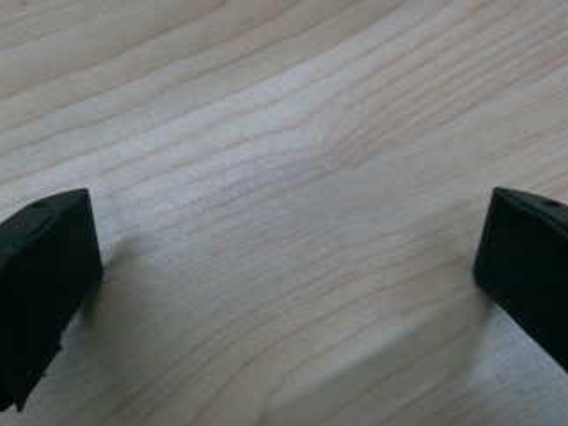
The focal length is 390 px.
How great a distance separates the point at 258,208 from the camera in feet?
0.338

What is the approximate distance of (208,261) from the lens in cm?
9.7

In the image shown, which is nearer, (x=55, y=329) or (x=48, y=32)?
(x=55, y=329)

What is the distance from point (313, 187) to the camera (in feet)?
0.349

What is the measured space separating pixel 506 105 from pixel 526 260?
0.213 feet

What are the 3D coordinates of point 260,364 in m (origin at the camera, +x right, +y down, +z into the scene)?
(-0.006, 0.035, 0.088)

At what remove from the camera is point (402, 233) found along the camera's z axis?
103 millimetres

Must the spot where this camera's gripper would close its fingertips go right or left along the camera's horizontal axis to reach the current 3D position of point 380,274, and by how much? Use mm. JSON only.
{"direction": "right", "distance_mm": 21}

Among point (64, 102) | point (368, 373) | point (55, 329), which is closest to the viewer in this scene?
point (55, 329)

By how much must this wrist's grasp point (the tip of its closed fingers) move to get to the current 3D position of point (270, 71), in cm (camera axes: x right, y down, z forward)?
(-0.7, -4.6, 0.8)

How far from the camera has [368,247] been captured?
101 millimetres

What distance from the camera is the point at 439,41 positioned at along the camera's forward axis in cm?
13.0

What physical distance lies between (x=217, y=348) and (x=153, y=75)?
8.3 centimetres

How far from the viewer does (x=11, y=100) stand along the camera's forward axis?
0.111 m

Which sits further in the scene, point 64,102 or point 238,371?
point 64,102

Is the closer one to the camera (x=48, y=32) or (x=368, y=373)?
(x=368, y=373)

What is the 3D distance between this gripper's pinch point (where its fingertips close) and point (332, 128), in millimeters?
29

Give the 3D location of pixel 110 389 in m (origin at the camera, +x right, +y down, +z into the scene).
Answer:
(-0.039, 0.040, 0.084)

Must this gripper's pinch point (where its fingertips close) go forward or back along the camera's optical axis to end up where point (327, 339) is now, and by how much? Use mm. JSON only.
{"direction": "back", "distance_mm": 21}

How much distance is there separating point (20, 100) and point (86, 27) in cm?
3.3

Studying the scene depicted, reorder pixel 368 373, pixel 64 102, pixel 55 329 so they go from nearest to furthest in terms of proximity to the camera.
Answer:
pixel 55 329 → pixel 368 373 → pixel 64 102

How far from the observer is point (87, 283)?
7.9cm

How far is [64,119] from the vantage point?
10.9 cm

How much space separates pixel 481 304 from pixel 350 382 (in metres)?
0.038

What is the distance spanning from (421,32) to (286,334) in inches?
4.22

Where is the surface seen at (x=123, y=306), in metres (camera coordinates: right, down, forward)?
(-0.039, 0.023, 0.091)

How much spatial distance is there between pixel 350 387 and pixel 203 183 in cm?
6.3
